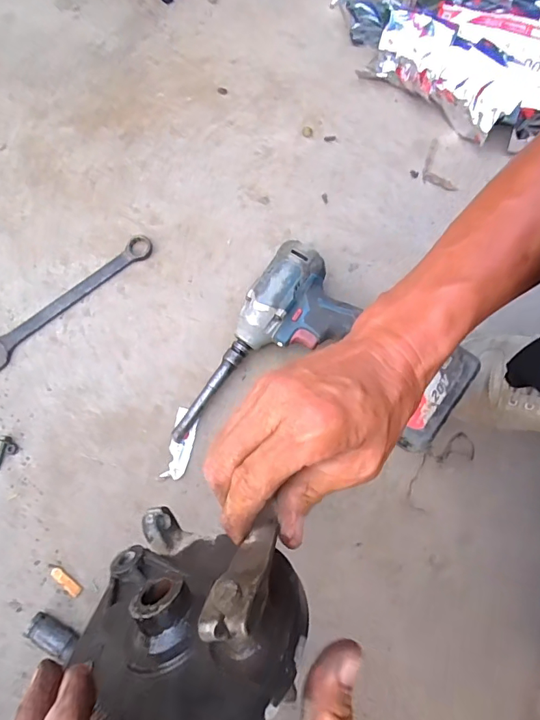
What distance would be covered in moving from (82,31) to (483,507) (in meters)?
0.815

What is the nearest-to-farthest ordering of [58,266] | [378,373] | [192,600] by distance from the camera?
1. [192,600]
2. [378,373]
3. [58,266]

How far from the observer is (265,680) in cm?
18.9

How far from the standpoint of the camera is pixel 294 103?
61.6cm

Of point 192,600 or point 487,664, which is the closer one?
point 192,600

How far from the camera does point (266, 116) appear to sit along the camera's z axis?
608 mm

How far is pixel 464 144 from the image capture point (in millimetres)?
607

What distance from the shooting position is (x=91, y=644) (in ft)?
0.786

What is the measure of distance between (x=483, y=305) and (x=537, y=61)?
0.530 metres

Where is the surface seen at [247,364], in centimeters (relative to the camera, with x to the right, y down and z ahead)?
(-2.7, 0.4, 52.8)

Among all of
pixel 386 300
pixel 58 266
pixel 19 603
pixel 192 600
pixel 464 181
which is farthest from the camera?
pixel 464 181

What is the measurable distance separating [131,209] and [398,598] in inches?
21.49

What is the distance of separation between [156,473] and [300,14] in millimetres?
684

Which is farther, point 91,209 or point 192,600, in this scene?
point 91,209

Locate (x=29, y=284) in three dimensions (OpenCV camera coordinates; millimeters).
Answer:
(-295, -93, 534)

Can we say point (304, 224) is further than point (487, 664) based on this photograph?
Yes

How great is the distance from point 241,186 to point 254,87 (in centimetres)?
16.0

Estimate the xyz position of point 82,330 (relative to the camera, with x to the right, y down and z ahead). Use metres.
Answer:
(-0.224, -0.036, 0.525)

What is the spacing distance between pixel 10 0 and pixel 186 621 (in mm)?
832

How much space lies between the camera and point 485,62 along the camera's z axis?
56.0cm

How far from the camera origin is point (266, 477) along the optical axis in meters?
0.229

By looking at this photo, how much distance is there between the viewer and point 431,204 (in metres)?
0.591

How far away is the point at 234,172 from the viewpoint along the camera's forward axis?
1.936ft
